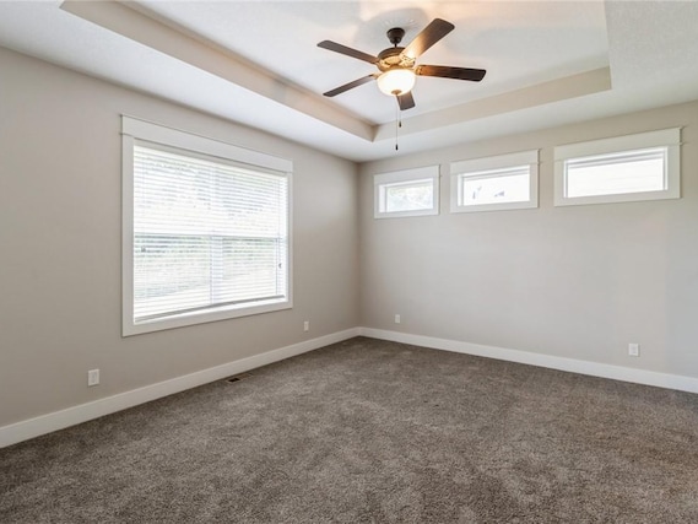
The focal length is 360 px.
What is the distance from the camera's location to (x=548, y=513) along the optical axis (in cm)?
182

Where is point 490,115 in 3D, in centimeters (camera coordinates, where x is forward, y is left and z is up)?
(375, -146, 151)

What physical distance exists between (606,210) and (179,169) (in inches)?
170

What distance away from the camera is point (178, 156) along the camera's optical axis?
3.49 m

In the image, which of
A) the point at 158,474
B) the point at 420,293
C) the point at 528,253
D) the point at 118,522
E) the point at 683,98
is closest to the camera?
the point at 118,522

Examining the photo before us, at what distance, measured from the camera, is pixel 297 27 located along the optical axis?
8.55 feet

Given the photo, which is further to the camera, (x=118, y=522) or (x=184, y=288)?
(x=184, y=288)

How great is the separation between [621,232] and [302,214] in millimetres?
3567

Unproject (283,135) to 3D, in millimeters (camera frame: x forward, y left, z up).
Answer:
(4352, 776, 1513)

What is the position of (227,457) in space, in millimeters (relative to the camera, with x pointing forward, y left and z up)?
(2346, 782, -1256)

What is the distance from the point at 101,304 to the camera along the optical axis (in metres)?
2.96

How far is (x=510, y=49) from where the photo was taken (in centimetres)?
287

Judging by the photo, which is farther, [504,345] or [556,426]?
[504,345]

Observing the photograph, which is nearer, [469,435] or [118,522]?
[118,522]

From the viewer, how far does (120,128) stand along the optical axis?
10.0 feet

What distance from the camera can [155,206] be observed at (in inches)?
131

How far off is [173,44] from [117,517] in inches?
116

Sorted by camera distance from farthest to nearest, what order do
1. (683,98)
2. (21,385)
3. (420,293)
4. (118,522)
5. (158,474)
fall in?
(420,293) → (683,98) → (21,385) → (158,474) → (118,522)

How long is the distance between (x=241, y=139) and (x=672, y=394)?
4933 mm

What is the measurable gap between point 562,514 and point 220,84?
3689 mm

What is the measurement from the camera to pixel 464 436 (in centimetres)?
260

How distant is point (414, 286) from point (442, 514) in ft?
11.5

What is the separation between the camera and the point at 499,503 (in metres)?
1.90
